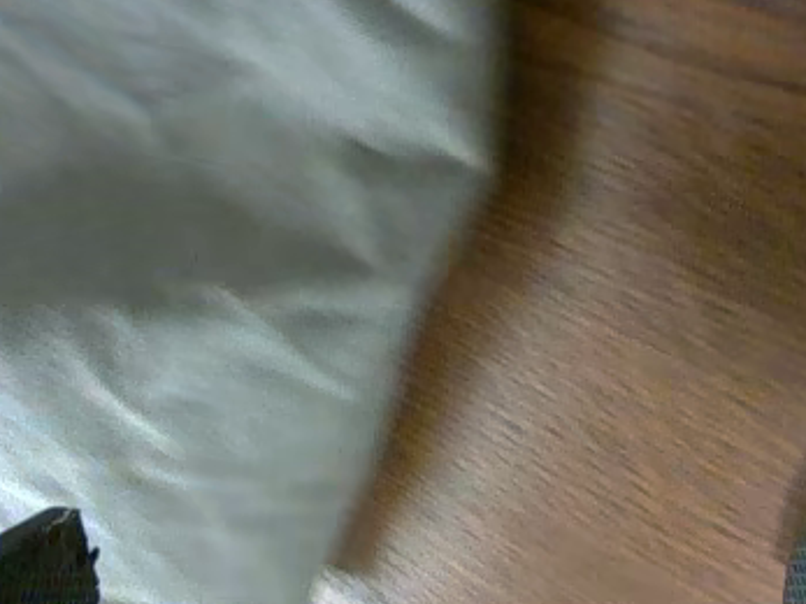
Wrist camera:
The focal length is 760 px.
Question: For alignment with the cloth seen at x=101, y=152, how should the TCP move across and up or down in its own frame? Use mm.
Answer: Left 66 mm, up 33 mm

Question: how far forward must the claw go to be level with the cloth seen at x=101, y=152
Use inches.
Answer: ~2.7 in

